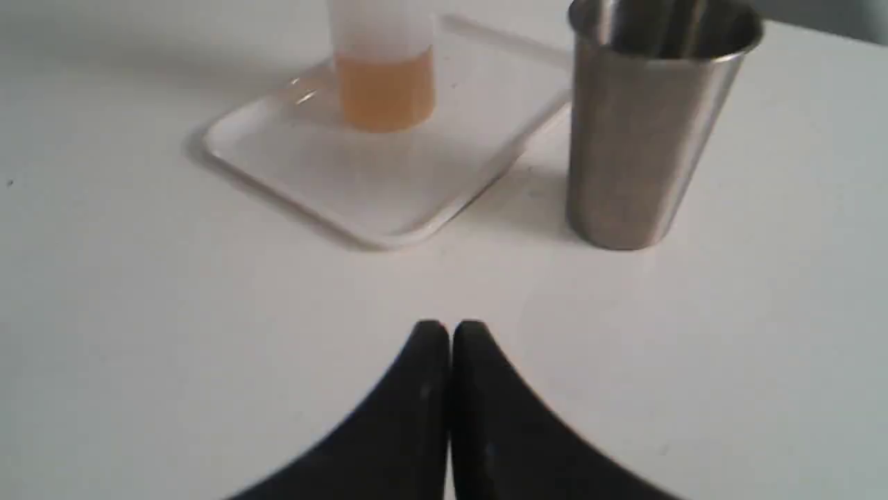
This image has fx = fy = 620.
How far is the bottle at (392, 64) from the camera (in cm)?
44.3
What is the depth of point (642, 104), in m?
0.29
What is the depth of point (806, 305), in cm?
34.5
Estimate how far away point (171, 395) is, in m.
0.29
